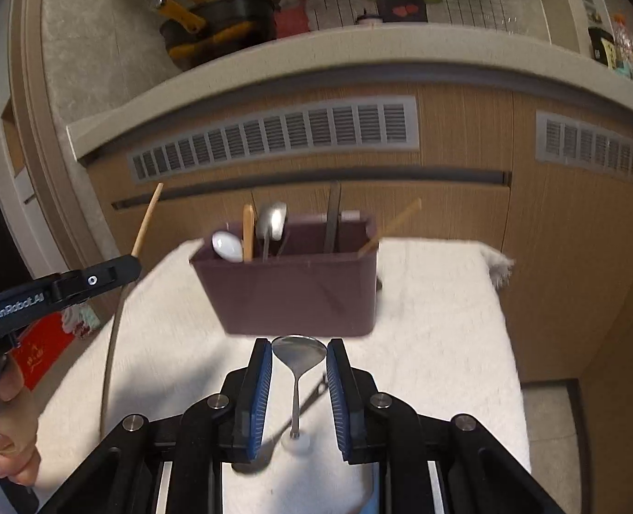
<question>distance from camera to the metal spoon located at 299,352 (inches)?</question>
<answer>5 inches</answer>
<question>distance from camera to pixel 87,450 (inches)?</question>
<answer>7 inches</answer>
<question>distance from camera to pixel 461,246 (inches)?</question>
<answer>16 inches</answer>
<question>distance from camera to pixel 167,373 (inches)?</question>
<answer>11 inches</answer>
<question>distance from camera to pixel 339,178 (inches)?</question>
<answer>18 inches</answer>
